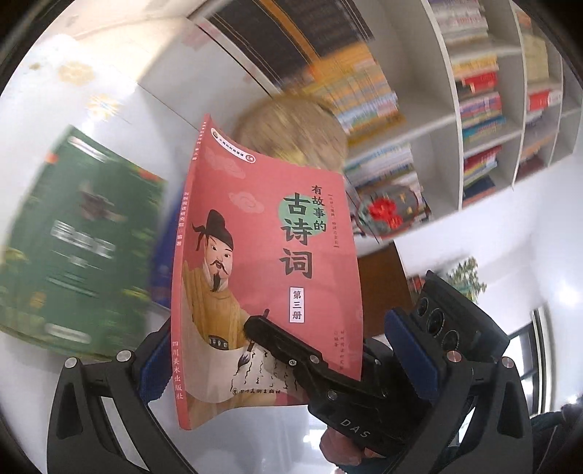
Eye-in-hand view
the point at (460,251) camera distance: 110 cm.
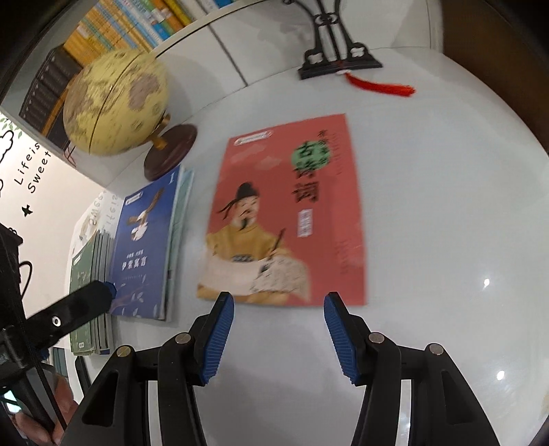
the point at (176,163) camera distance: 32 cm.
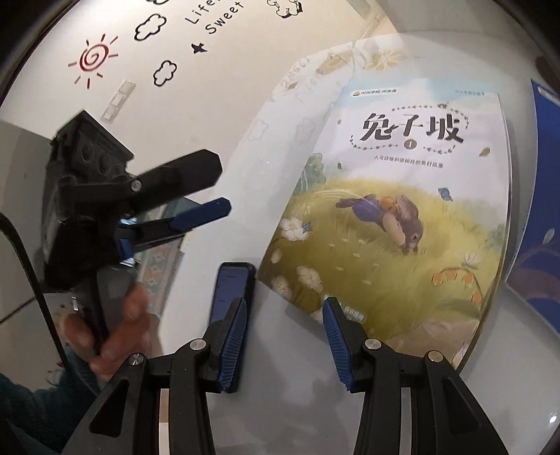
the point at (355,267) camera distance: 11 cm.
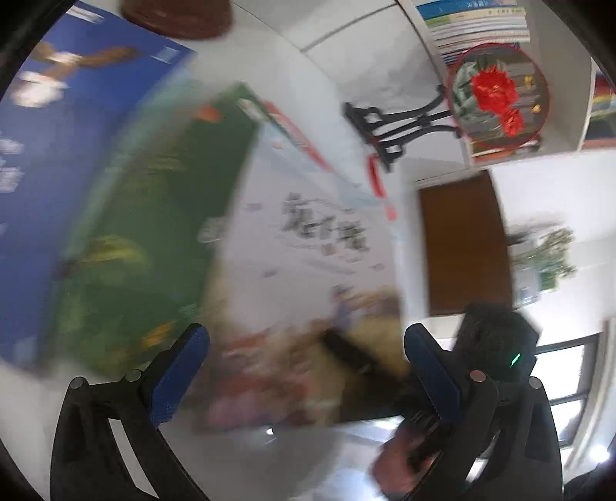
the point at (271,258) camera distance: 16 cm.
